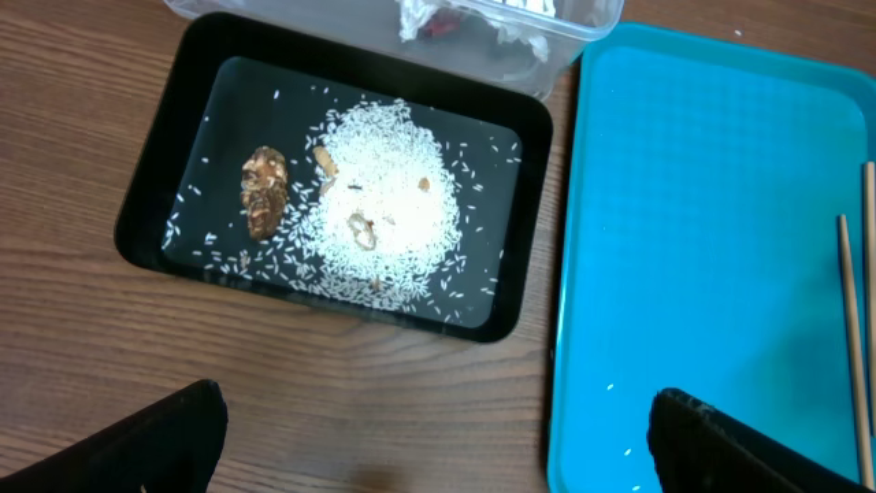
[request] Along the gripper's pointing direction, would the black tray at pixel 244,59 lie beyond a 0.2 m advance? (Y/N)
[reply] Y.
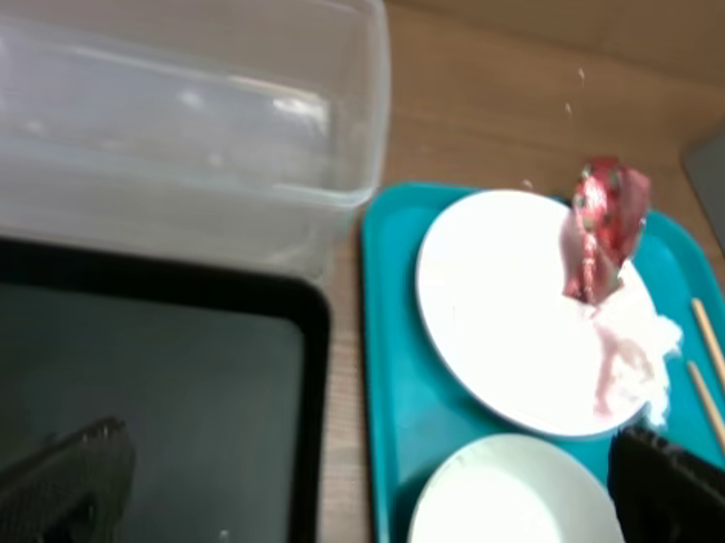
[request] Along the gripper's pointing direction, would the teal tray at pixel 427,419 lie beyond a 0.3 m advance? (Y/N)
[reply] N.
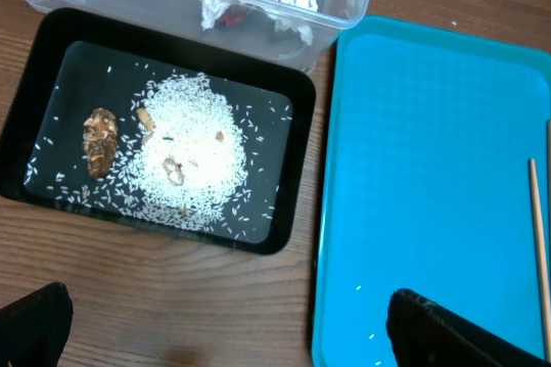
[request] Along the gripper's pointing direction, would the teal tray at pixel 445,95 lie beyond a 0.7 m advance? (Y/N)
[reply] N.
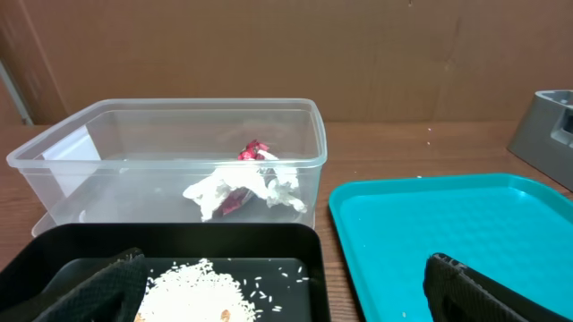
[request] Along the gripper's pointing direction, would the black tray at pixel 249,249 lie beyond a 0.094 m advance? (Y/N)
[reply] Y.
